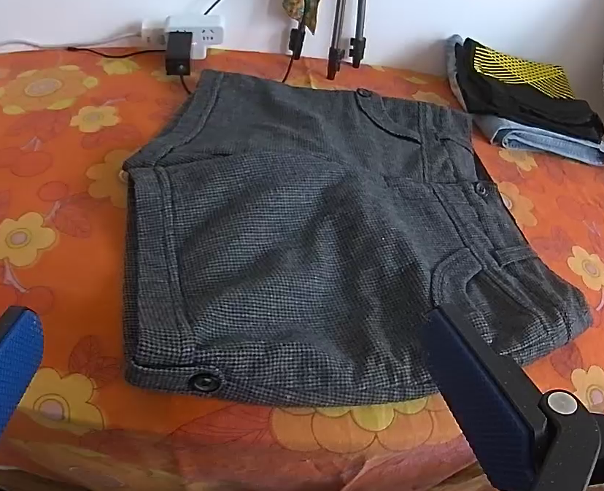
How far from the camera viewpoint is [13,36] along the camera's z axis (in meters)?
0.641

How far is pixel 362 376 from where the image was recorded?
0.291 meters

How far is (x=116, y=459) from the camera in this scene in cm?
29.3

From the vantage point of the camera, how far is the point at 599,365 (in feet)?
1.118

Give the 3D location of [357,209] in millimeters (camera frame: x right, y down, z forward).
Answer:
(50, -31, 396)

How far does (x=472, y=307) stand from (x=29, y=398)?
33.1 cm

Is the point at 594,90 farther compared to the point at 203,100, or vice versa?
the point at 594,90

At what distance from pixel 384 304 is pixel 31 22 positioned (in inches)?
29.85

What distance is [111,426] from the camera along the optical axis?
25.0cm

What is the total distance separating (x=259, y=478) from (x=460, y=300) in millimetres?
206

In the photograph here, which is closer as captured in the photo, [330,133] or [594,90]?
[330,133]

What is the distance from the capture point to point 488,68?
68.2 centimetres

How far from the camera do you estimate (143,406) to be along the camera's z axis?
0.866 feet

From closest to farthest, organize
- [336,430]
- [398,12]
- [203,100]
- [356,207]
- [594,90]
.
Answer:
[336,430], [356,207], [203,100], [398,12], [594,90]

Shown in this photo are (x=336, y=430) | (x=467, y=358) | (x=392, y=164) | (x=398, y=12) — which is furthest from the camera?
(x=398, y=12)

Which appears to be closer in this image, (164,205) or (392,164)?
(164,205)

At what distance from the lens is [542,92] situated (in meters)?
0.690

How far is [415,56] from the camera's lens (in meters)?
0.747

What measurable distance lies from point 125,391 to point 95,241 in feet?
0.487

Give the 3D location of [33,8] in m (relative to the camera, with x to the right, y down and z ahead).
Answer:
(-0.473, -0.414, 0.611)

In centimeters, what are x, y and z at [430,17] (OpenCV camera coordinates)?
(23.9, -38.9, 69.7)

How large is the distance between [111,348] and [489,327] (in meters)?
0.285

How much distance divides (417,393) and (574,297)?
0.621 ft
